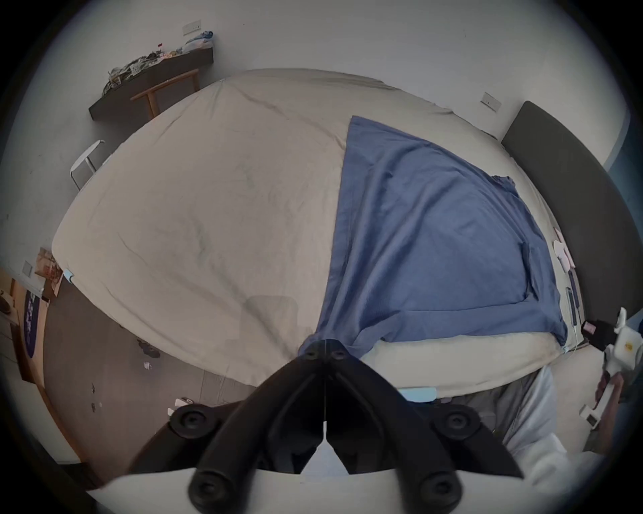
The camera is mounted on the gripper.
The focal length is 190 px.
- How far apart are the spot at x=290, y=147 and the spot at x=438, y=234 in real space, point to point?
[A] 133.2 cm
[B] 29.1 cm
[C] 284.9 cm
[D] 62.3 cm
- B
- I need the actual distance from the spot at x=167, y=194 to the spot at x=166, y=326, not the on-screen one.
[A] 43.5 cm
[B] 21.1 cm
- B
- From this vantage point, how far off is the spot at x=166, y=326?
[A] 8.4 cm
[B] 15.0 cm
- B
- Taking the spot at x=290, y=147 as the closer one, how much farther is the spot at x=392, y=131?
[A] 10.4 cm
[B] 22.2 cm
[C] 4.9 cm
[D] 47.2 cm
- A
